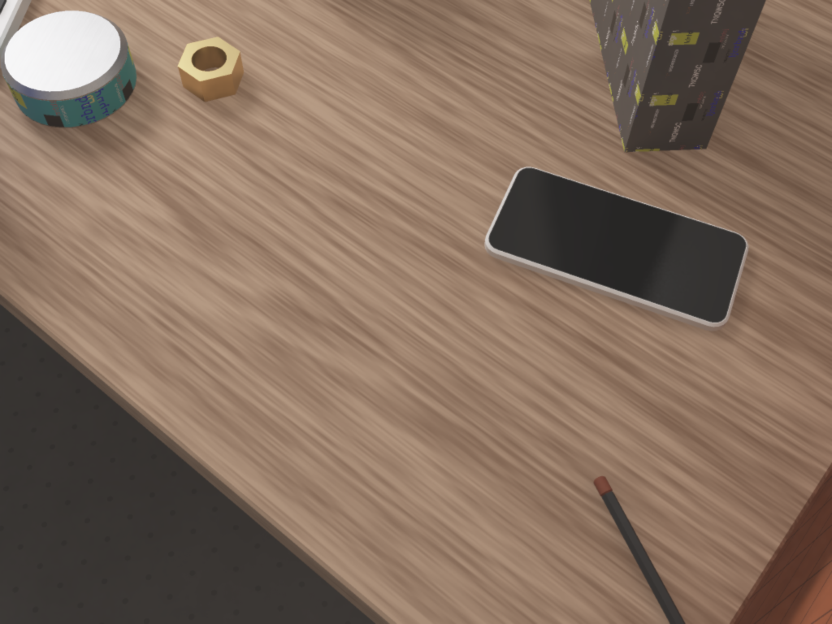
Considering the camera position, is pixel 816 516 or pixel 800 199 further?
pixel 816 516

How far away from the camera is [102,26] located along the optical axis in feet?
2.214

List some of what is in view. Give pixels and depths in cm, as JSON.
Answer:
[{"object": "can", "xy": [69, 69], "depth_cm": 65.3}, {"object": "phone", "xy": [619, 248], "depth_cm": 61.5}]

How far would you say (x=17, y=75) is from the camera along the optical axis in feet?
2.130

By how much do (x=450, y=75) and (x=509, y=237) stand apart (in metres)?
0.153

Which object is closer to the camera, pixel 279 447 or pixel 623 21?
pixel 279 447

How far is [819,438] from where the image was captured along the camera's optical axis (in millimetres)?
557

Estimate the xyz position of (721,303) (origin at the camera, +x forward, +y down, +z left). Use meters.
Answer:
(0.595, -0.005, -0.186)

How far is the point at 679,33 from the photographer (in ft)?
1.896

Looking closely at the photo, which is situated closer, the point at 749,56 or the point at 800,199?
the point at 800,199

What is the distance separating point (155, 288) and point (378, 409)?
16.2 centimetres

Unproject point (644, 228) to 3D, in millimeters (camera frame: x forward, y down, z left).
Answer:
(623, -53, -146)

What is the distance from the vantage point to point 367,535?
20.60 inches

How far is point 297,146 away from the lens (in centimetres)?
66.6

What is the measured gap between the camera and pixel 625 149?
665mm

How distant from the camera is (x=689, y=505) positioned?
1.754 feet

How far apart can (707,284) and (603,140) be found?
134 millimetres

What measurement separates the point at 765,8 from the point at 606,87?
0.511ft
